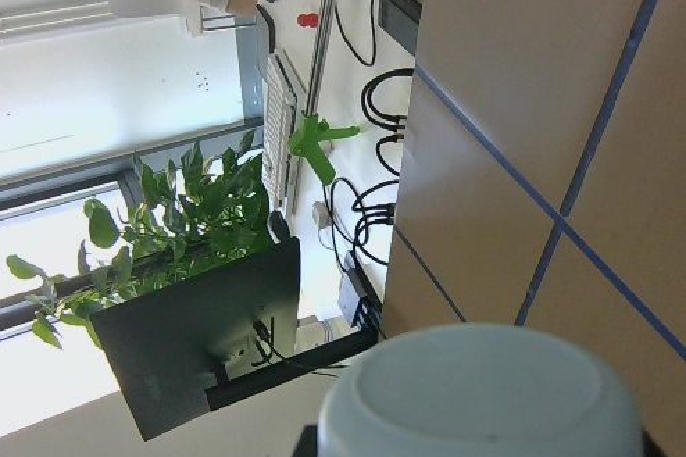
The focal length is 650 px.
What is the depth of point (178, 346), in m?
1.042
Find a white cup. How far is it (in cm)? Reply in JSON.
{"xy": [472, 438], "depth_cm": 9.9}
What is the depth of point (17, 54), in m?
3.192
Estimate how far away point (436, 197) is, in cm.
71.4
